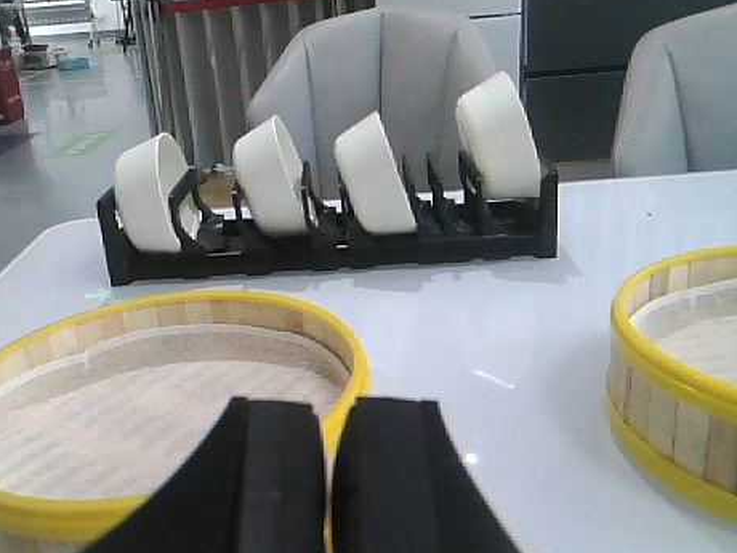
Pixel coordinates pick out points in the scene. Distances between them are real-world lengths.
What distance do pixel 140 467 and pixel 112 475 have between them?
14 mm

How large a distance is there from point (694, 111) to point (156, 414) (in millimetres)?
881

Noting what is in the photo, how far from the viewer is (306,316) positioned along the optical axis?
19.00 inches

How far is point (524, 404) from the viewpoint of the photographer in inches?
19.11

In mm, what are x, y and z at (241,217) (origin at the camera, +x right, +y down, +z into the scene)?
(-125, -58, 766)

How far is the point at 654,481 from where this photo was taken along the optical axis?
411 millimetres

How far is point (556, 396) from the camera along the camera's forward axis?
49.3 centimetres

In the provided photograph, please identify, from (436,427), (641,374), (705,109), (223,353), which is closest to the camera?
(436,427)

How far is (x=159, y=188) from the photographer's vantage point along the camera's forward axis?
677 millimetres

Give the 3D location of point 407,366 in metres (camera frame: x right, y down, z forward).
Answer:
(0.027, 0.062, 0.540)

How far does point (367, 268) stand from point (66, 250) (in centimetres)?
32.8

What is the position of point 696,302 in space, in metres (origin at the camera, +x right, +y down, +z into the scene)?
(0.210, 0.016, 0.519)

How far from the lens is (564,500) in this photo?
40.0cm

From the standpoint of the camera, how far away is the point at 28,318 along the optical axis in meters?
0.651

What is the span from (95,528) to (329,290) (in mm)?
370

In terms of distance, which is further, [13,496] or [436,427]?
[13,496]

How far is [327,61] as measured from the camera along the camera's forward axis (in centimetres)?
154.5

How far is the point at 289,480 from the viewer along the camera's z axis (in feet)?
0.303

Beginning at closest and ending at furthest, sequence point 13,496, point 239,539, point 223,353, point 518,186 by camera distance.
point 239,539, point 13,496, point 223,353, point 518,186

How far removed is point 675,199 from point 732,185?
8.4 centimetres

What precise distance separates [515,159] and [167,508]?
24.88 inches

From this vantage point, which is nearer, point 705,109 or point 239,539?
point 239,539

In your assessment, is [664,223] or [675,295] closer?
[675,295]
